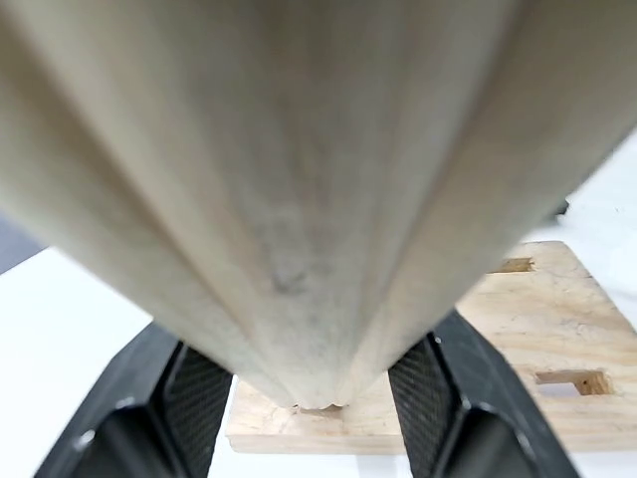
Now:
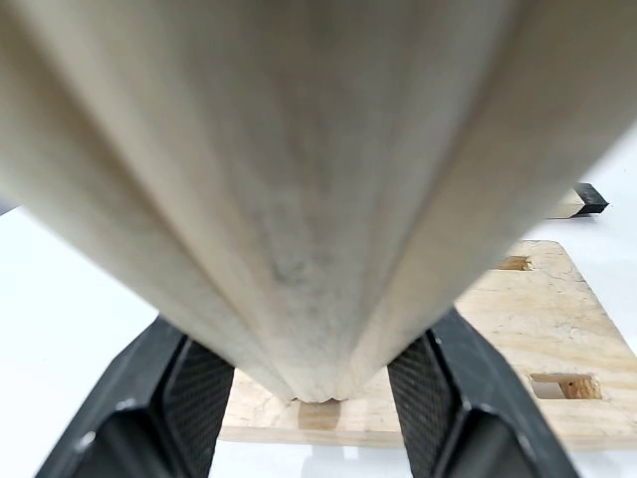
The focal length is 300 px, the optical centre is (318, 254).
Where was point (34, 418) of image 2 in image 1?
[36, 413]
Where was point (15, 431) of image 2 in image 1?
[21, 423]
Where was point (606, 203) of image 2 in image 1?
[571, 204]
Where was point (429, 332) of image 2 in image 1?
on the gripper
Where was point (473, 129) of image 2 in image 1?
moved
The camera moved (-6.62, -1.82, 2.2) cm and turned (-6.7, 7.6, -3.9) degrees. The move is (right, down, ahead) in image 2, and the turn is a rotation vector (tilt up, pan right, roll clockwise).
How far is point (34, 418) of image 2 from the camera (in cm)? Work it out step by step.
Match in image 1: (36, 413)
Lens distortion: small
Without the rotation = (36, 413) rotated by (6.7, -7.6, 3.9) degrees = (-41, 368)
Parallax in x = -41 - 34 = -75 px
Pixels from centre = -41 - 318 = -359 px
Depth = (focal length × move right - pixels from centre × move ahead) / parallax = (300 × (-6.62) - (-359) × 2.2) / (-75) = (-1986 - (-789.8)) / (-75) = -1196.2 / (-75) = 15.9 cm
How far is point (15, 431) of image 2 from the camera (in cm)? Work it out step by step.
Match in image 1: (21, 423)
Lens distortion: too large to triangulate
Estimated depth ≈ 15.2 cm
